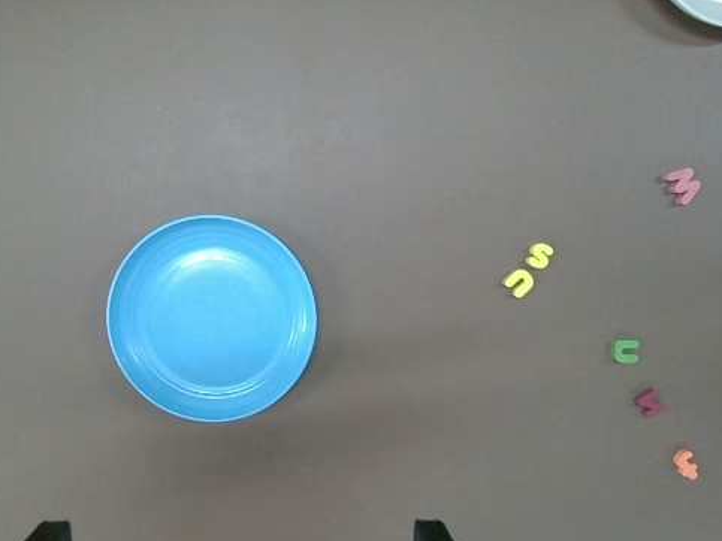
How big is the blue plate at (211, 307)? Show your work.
True size ≈ 19.7 cm
Opposite edges: (106, 318), (316, 318)
Size in the image = 316 − 106 = 210 px
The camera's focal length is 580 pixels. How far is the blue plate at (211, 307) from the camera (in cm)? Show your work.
Depth = focal length × true size ÷ size in the image = 580 × 19.7 ÷ 210 = 54.4 cm
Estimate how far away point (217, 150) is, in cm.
54.7
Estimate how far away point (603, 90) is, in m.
0.545
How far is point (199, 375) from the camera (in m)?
0.567
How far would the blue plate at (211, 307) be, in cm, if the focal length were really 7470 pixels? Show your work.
Depth = focal length × true size ÷ size in the image = 7470 × 19.7 ÷ 210 = 700.8 cm
